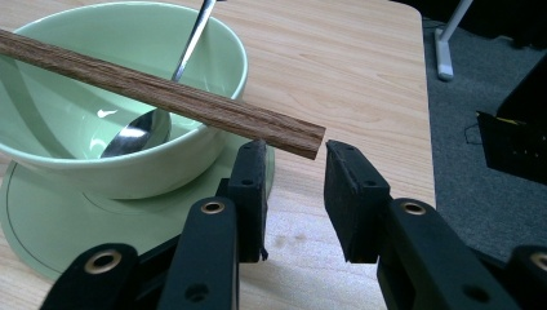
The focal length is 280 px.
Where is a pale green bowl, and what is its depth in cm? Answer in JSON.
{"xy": [63, 116], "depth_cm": 16.2}
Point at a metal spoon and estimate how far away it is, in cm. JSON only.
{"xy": [145, 133], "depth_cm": 15.5}
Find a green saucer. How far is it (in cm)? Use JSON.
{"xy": [59, 221], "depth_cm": 14.9}
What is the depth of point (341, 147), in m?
0.095
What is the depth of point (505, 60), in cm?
155.1
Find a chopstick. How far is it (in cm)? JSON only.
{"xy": [288, 132], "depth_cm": 9.7}
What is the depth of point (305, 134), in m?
0.097
